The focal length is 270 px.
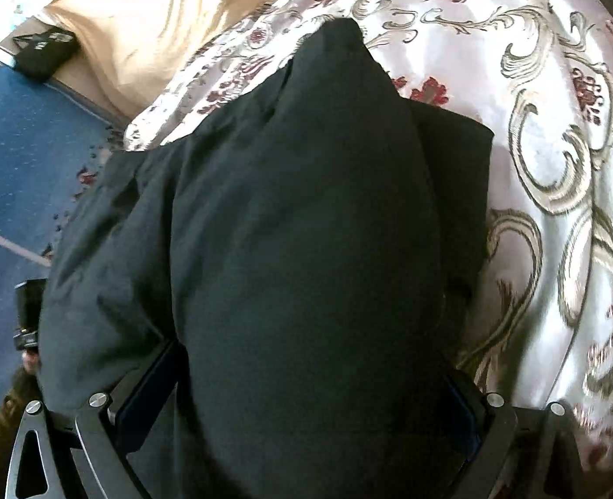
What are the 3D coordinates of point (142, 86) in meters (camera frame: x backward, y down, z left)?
(-0.868, -0.739, 0.711)

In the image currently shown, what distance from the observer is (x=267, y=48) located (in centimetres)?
31.3

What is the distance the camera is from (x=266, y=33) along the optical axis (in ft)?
1.193

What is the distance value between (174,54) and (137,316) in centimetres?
114.6

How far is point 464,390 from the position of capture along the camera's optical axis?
0.062 meters

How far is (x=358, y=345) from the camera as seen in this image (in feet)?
0.207

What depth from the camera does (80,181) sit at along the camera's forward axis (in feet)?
2.658

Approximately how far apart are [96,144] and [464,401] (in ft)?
4.646

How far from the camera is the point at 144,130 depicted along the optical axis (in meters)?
0.487

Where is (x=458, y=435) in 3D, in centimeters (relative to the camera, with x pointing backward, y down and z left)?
(-5.4, 5.2, -4.4)

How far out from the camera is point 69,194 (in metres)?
0.769

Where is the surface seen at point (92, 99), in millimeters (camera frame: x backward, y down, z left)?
(-903, -813, 1095)

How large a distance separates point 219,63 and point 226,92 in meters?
0.159

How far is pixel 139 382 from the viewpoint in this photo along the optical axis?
2.63 inches

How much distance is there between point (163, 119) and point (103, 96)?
1070 mm

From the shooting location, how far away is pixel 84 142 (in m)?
0.836
